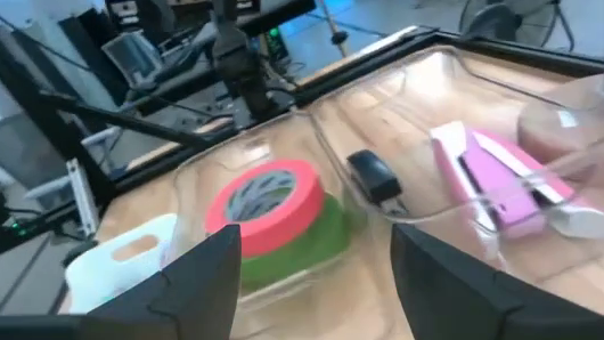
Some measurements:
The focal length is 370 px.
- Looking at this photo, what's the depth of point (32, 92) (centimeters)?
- In this image, the depth of point (32, 92) is roughly 61.4 cm.
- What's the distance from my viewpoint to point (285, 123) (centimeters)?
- Point (285, 123) appears at a camera distance of 70.6 cm.
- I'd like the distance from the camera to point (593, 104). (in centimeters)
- The distance from the camera to point (593, 104) is 35.9 cm.
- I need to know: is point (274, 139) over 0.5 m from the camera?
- Yes.
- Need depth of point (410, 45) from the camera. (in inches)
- Looking through the camera, point (410, 45) is about 29.1 in away.
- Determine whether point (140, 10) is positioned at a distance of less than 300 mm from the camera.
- No.
